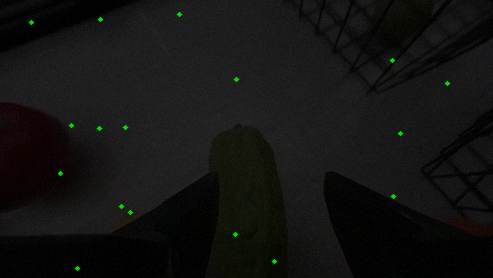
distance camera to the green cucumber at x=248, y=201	14.2 centimetres
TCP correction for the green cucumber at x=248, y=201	left by 1.1 centimetres / down by 2.5 centimetres
